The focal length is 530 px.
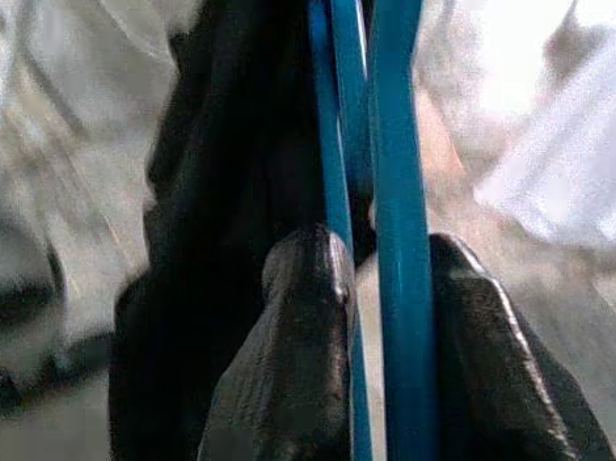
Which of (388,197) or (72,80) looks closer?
(388,197)

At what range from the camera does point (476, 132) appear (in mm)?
1147

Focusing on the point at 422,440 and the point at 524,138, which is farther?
the point at 524,138

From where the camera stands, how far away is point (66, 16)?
1.037m

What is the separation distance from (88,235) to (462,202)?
2.229ft

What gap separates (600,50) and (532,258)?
462 mm

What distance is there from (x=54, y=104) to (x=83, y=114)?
0.168 feet

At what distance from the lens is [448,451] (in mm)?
65

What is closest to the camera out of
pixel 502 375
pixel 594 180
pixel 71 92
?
pixel 502 375

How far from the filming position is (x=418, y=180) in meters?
0.079

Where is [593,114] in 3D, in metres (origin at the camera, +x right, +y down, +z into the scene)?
(0.386, -0.157, 0.702)

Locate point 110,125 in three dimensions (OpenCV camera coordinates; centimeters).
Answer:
(-34.4, -18.4, 95.1)

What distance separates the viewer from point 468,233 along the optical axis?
101.2cm

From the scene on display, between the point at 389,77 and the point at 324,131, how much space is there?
5.5cm

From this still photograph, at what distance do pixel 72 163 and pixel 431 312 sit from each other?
93.6 centimetres

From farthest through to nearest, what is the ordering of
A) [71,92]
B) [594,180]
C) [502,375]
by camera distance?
1. [71,92]
2. [594,180]
3. [502,375]

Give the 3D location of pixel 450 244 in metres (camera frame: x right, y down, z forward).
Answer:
(0.023, 0.002, 0.084)

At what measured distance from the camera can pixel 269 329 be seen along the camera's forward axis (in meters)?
0.068

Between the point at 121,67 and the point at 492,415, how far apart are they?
107.0 cm

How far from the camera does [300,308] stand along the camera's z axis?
6.9cm

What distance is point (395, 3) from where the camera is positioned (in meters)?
0.078

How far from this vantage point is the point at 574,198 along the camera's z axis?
0.798 m
